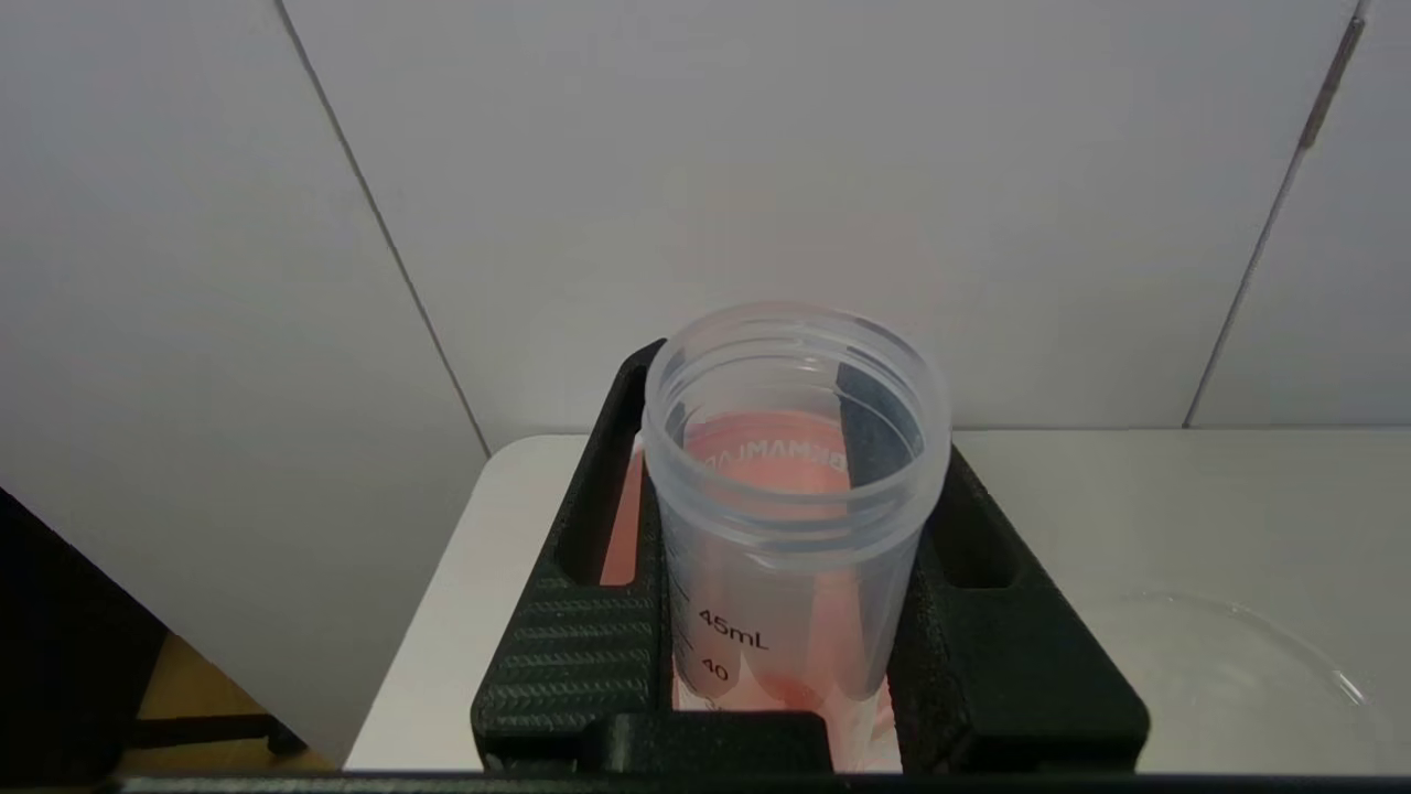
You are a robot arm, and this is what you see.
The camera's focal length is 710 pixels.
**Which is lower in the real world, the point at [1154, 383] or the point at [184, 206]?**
Of the point at [1154, 383] and the point at [184, 206], the point at [1154, 383] is lower.

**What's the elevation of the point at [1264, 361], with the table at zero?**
Measured up from the table, the point at [1264, 361] is at 41mm.

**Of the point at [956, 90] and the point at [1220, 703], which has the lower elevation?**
The one that's lower is the point at [1220, 703].

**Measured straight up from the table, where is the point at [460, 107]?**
Measured up from the table, the point at [460, 107] is at 200mm.

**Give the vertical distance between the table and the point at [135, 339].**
Relative to the table, the height of the point at [135, 339] is 99mm.

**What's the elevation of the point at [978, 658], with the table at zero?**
Relative to the table, the height of the point at [978, 658] is 232mm.

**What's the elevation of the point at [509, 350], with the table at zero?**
Measured up from the table, the point at [509, 350] is at 68mm.

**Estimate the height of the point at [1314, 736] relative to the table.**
Measured up from the table, the point at [1314, 736] is at 0mm.

